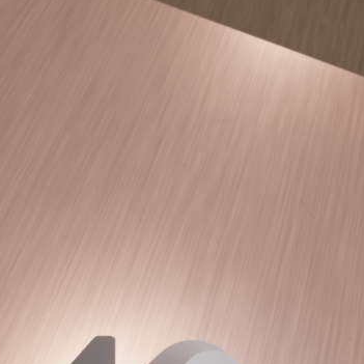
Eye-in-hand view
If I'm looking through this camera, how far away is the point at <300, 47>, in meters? 1.319 m.
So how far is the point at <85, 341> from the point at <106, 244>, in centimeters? Around 6.5 cm.
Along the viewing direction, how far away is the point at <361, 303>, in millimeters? I'd estimate 366 mm.
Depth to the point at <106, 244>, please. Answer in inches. Approximately 13.8 in.
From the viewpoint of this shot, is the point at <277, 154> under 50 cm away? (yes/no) yes
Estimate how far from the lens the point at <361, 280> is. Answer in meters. About 0.373 m.
